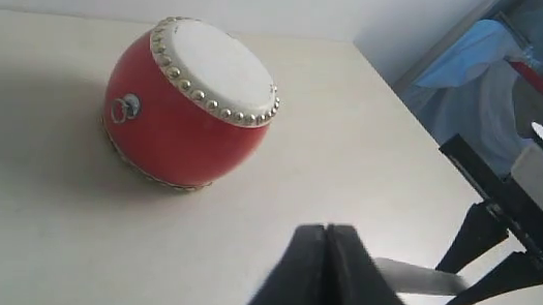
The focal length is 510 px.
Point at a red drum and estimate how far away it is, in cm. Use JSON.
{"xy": [187, 108], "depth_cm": 38.7}
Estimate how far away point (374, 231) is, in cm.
62.8
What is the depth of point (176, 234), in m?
0.418
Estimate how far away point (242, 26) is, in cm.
74.0
